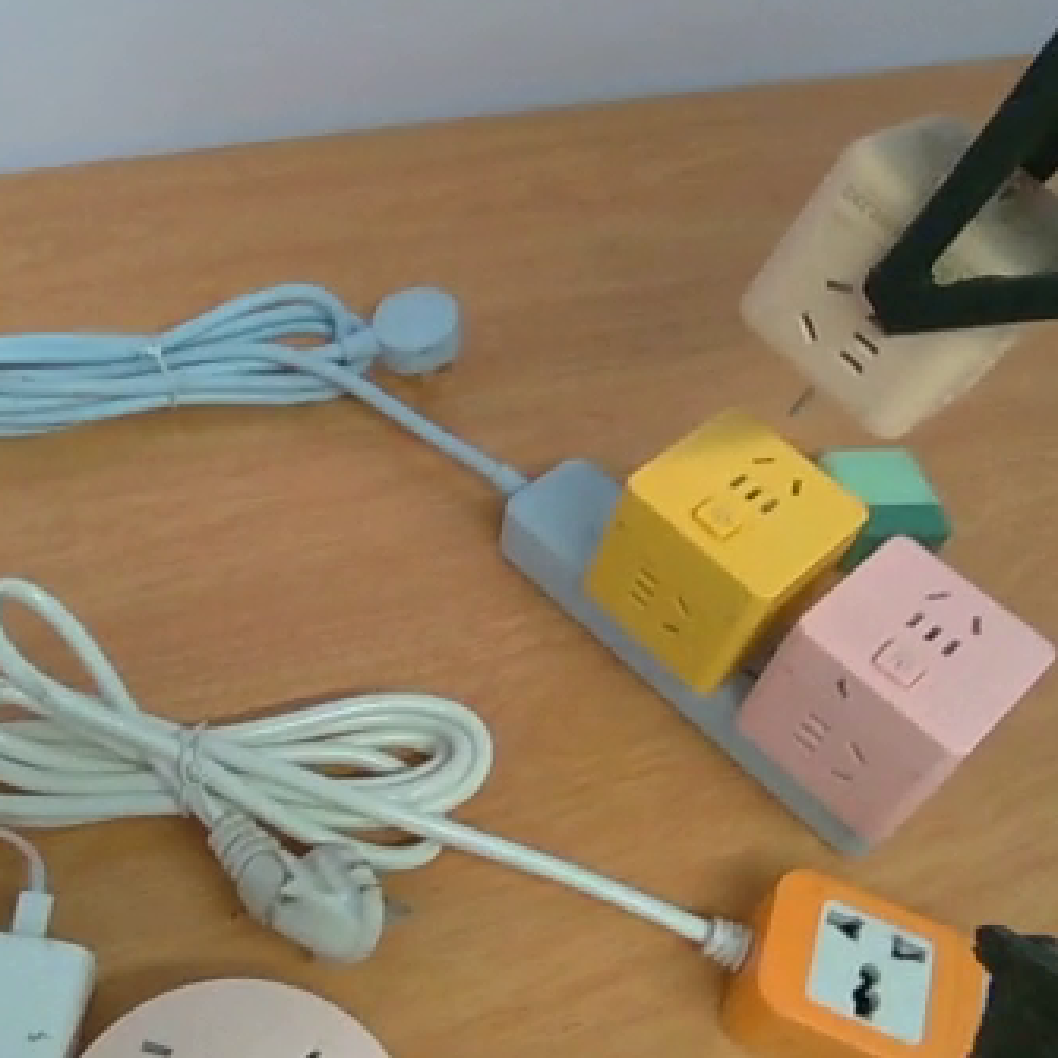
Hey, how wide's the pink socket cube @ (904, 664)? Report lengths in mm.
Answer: Best guess: 79 millimeters.
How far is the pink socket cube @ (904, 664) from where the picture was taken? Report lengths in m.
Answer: It's roughly 0.357 meters from the lens.
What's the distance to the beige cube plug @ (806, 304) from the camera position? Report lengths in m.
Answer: 0.321 meters, roughly.
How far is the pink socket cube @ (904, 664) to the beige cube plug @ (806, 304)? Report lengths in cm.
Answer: Around 11.1 centimeters.
